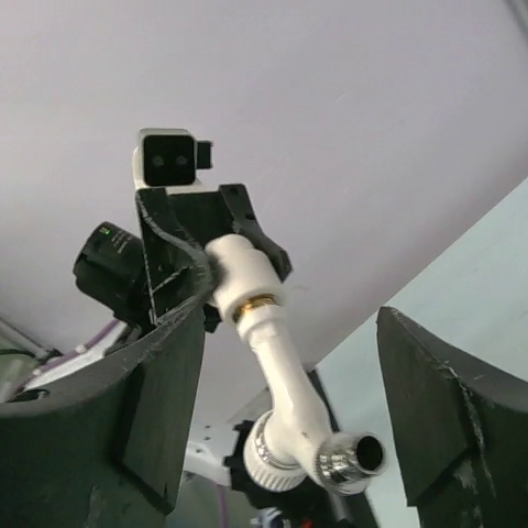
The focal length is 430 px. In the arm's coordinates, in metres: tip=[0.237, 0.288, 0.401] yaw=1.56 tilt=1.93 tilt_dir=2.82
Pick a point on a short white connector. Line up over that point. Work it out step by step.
Short white connector: at (293, 444)
Going straight down, the gripper lands: below the picture
Offset right in the picture ≈ -0.044 m
Offset up in the picture ≈ 0.009 m
Picture right, in the arm's axes = (cos(yaw), sin(yaw)) = (cos(1.56), sin(1.56)) = (0.011, 1.000)
Picture up, in the arm's axes = (-sin(yaw), cos(yaw)) = (-1.000, 0.011)
Move = offset right × picture right + offset up × picture up = -0.044 × (0.011, 1.000) + 0.009 × (-1.000, 0.011) = (-0.009, -0.044) m
Target = tip + move = (0.237, 0.288) + (-0.009, -0.044) = (0.228, 0.244) m
Length of the move = √((-0.009)² + (-0.044)²) = 0.045 m
Lined up before moving (within 0.02 m)? 0.045 ≥ 0.02, so no
